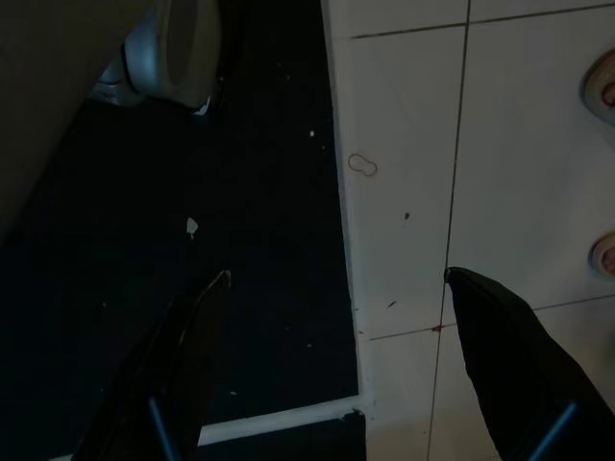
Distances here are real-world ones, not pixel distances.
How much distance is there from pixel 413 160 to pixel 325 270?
7.33 inches

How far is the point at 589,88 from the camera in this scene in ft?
1.614

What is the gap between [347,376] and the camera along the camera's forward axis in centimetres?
61.6

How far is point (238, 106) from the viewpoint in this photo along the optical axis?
44.0 centimetres

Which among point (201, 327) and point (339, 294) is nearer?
point (201, 327)

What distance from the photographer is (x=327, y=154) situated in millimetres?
478

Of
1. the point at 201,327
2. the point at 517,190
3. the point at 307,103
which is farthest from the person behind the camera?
the point at 517,190

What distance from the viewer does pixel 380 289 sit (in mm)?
566

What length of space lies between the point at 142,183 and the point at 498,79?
0.452 m

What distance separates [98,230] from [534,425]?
0.496m

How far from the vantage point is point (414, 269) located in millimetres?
564

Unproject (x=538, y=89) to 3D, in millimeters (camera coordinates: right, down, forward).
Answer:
(295, -174, 495)

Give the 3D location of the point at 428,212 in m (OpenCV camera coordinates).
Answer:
(0.165, -0.018, 0.534)

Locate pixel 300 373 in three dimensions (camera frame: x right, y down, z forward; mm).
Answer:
(-11, 224, 593)

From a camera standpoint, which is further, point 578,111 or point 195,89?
point 578,111

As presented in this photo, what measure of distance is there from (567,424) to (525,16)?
21.03 inches

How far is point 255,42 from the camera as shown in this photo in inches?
16.49

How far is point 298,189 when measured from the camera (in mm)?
488

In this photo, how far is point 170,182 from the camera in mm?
459

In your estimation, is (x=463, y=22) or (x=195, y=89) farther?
(x=463, y=22)

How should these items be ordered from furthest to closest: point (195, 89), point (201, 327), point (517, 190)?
point (517, 190) > point (195, 89) > point (201, 327)

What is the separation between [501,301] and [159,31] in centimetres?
21.6

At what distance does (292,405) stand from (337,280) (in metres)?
0.230
